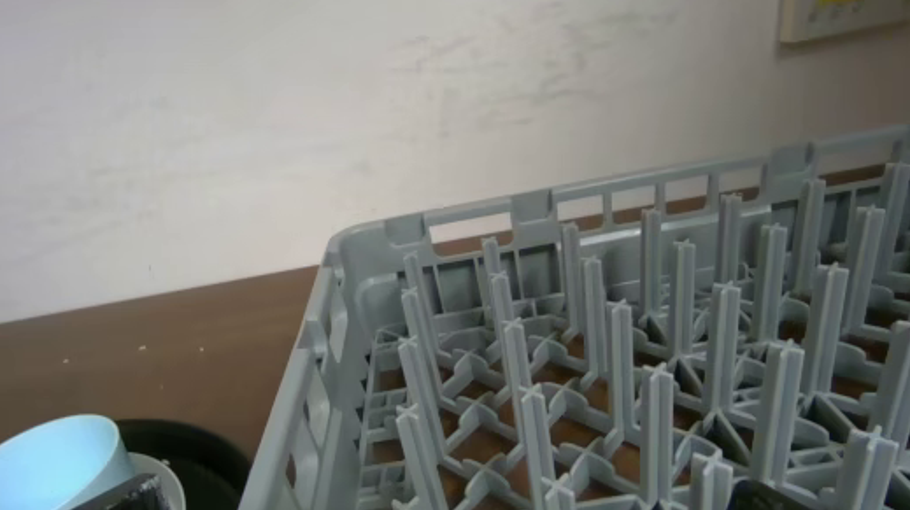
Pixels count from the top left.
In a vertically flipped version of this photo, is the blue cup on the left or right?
left

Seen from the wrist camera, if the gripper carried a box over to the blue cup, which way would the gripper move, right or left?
left

